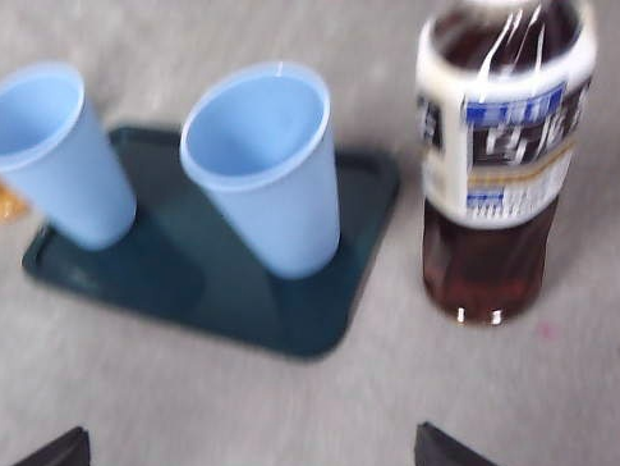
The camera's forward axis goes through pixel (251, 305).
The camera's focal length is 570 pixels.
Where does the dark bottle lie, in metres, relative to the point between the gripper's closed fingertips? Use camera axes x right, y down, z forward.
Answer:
(0.083, -0.110, 0.070)
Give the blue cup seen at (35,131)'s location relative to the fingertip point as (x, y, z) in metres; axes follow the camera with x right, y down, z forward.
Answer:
(-0.156, -0.155, 0.292)
